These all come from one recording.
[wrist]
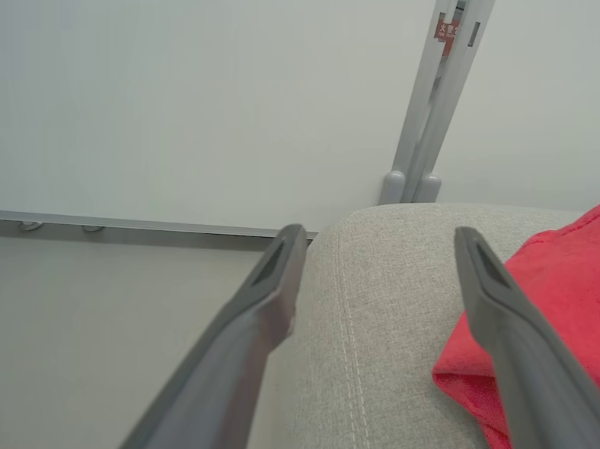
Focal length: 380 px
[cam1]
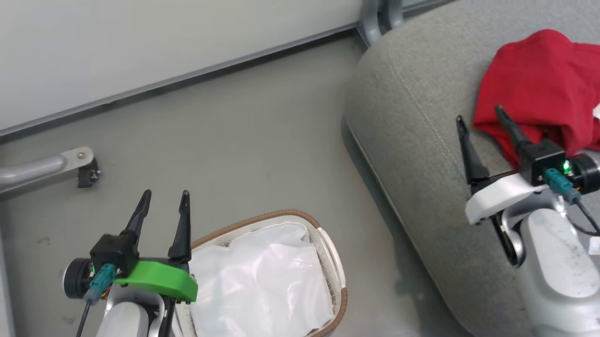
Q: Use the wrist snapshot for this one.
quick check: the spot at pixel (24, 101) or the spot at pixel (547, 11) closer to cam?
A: The spot at pixel (547, 11).
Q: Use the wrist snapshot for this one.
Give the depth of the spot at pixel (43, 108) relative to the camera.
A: 23.3 in.
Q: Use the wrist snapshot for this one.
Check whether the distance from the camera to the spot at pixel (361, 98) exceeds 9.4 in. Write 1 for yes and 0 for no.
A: 1
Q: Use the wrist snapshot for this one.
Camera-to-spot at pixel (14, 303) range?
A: 26.2 in.
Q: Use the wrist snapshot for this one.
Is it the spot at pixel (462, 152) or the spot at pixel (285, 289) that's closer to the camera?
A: The spot at pixel (285, 289).
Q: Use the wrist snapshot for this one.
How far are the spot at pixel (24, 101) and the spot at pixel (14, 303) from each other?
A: 12.5 in.
